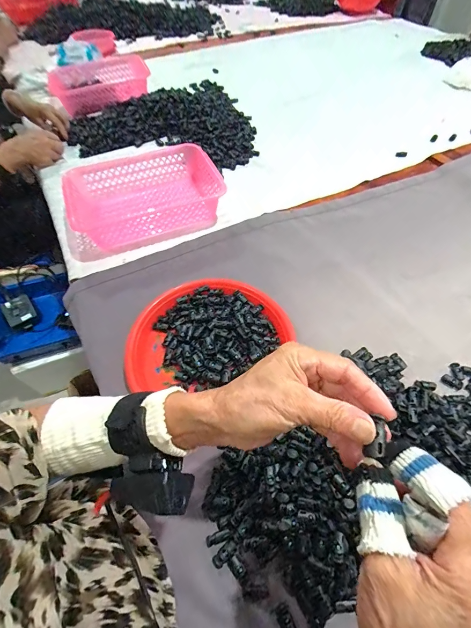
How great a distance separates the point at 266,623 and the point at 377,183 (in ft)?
2.74

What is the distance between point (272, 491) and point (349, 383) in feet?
0.76

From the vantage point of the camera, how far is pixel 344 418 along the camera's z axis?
20.2 centimetres

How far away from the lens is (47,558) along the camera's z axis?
0.849ft

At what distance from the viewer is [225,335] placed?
48.8 cm

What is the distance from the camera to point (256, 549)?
35.2 centimetres

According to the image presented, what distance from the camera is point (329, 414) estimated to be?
20.3 cm

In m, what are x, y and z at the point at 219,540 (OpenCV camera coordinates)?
(-0.019, 0.264, 0.361)

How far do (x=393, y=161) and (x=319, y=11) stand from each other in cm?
138.1

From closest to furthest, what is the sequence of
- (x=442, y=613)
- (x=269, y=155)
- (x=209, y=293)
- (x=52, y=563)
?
(x=442, y=613) < (x=52, y=563) < (x=209, y=293) < (x=269, y=155)

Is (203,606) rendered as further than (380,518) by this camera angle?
Yes

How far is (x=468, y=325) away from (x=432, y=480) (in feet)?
1.54

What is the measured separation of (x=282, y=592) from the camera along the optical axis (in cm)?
33.3

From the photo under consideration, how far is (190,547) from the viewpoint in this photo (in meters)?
0.36

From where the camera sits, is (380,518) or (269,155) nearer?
(380,518)

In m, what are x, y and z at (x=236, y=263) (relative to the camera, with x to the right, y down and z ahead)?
(0.003, -0.096, 0.593)

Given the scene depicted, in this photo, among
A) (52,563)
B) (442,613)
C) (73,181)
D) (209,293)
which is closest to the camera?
(442,613)

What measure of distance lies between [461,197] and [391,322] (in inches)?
16.26

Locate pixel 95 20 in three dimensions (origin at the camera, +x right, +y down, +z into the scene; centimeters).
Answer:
(-74.1, -154.9, 163.8)

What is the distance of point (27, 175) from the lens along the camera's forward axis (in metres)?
0.85

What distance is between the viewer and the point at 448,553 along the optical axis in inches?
5.98

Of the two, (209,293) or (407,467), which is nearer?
(407,467)

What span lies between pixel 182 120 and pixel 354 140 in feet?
1.58
